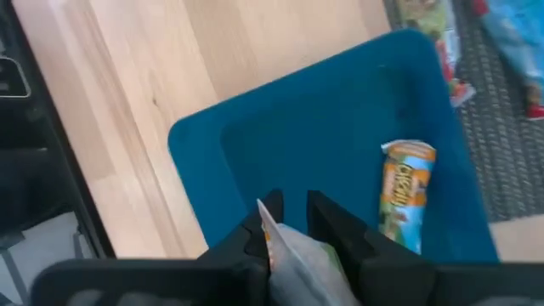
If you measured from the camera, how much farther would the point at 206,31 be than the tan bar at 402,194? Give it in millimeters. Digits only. 44
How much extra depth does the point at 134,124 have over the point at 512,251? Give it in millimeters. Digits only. 74
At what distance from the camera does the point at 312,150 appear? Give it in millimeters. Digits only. 247
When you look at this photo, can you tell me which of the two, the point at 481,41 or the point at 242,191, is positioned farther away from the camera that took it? point at 242,191
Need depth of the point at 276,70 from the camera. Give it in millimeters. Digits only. 245
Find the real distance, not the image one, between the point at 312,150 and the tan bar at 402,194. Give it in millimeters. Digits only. 81
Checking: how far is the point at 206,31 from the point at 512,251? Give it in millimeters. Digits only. 321
